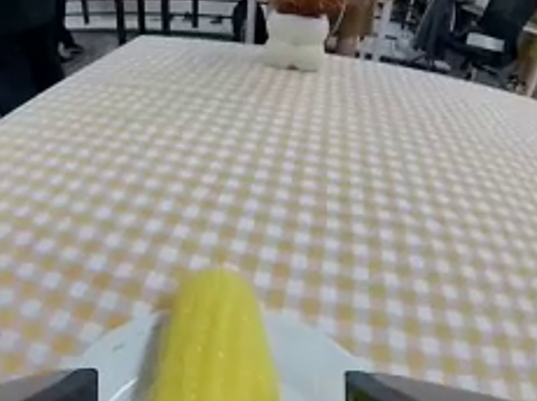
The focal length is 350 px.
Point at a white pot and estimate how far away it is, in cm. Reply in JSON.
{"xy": [297, 31], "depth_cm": 47.6}
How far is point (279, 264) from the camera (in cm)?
22.5
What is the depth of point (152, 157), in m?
0.32
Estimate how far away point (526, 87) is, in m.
2.75
